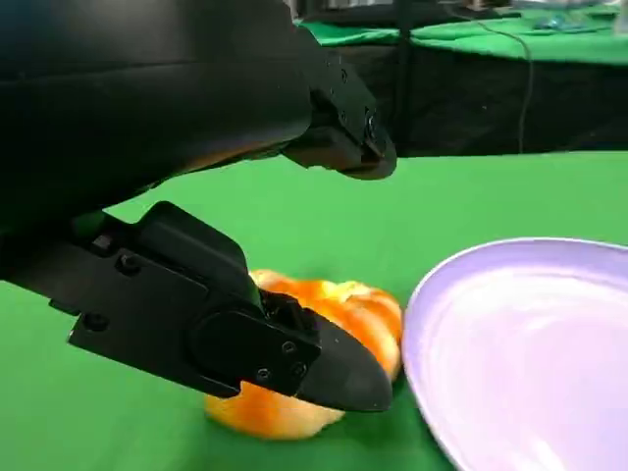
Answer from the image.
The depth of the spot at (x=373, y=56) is 29.9 in.
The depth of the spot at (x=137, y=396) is 7.8 in.
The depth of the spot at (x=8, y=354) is 9.1 in.
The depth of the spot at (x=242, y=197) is 16.1 in.
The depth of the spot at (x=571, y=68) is 27.1 in.
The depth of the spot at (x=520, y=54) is 27.0 in.
